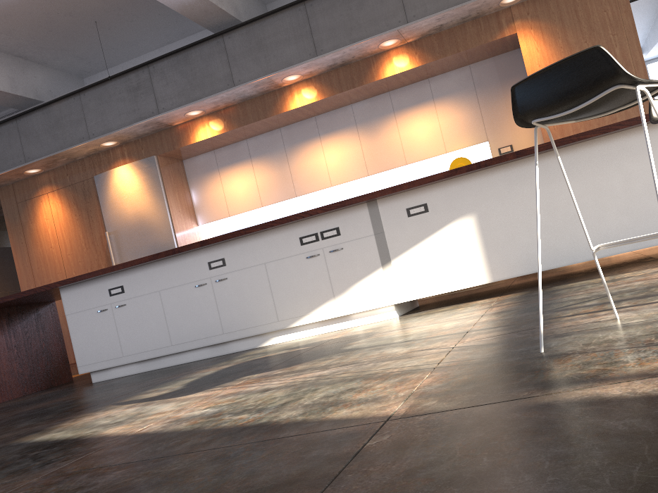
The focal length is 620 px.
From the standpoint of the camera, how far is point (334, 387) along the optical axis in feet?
7.22

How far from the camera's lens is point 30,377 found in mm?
6575

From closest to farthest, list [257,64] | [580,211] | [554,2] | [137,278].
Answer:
[580,211]
[137,278]
[554,2]
[257,64]

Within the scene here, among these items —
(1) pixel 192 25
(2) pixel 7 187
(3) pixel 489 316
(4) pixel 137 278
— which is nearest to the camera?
(3) pixel 489 316

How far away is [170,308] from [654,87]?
14.3 ft

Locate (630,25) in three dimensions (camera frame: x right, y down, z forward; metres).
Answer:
(2.92, -2.15, 5.98)

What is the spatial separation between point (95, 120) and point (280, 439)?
22.6ft

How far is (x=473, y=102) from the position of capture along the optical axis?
7071mm

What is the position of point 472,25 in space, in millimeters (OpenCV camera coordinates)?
(1498, -2308, 6526)

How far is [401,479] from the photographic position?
105 cm

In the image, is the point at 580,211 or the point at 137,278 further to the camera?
the point at 137,278

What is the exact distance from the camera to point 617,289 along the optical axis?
3044 mm

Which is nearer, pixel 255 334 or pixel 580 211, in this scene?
pixel 580 211

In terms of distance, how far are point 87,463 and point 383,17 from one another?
216 inches

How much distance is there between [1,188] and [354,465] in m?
8.90

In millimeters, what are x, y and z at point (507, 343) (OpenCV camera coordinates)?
(648, 351, 2223)

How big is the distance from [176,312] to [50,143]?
372cm

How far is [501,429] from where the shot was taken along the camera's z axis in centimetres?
119

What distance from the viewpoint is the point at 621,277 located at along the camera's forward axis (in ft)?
11.9

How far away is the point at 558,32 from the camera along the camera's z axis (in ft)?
20.4

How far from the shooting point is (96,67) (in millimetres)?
8688

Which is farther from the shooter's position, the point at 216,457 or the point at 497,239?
the point at 497,239

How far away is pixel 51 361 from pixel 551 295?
550cm
